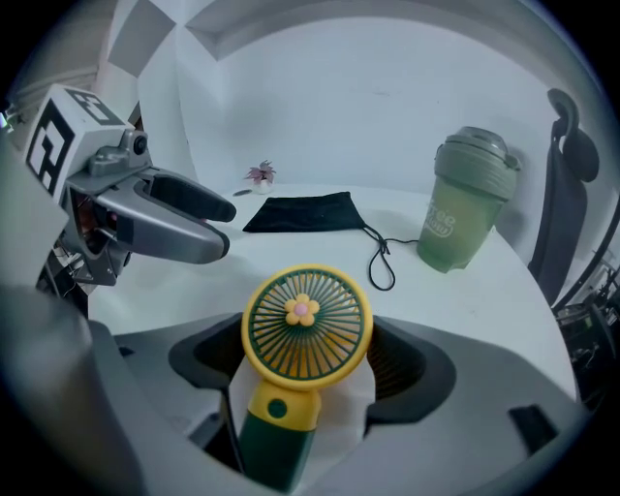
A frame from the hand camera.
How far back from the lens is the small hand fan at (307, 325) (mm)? around 87 mm
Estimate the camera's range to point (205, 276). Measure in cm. around 16.5 cm
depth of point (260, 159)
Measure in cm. around 51.1 cm
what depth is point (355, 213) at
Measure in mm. around 243 mm
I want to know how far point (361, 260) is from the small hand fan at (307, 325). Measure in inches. around 4.3 in
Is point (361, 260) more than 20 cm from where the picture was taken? no
